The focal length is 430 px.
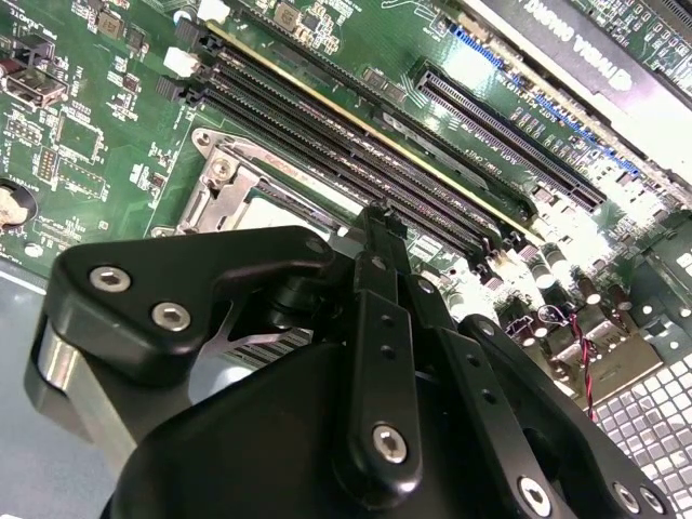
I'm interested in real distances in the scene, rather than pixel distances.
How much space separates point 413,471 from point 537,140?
0.15 metres

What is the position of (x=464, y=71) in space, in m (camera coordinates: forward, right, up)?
(0.153, 0.043, 0.067)

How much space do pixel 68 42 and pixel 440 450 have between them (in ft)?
0.60

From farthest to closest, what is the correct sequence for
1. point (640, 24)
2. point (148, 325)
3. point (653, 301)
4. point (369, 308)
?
point (653, 301) > point (640, 24) > point (369, 308) > point (148, 325)

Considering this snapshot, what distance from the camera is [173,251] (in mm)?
85

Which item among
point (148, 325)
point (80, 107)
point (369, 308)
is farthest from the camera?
point (80, 107)

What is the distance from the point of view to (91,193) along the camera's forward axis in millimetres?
192

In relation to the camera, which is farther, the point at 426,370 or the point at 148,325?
the point at 426,370

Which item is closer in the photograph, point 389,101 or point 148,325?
point 148,325

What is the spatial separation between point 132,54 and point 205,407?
0.480ft

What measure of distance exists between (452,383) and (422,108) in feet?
0.37

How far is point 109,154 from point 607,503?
200 millimetres

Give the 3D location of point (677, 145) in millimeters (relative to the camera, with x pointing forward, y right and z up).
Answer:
(95, 75, 25)

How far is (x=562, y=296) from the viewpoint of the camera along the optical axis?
20.2cm

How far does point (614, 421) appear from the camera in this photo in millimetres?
189

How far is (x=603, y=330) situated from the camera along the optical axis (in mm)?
200

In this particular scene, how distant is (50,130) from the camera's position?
0.578ft

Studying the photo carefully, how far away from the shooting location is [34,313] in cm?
21.1

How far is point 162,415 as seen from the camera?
6.7 cm

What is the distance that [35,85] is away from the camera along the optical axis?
6.12 inches

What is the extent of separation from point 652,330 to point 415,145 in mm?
136

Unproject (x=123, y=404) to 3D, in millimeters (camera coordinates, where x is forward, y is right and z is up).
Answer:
(65, -34, -23)

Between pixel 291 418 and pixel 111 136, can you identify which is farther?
pixel 111 136
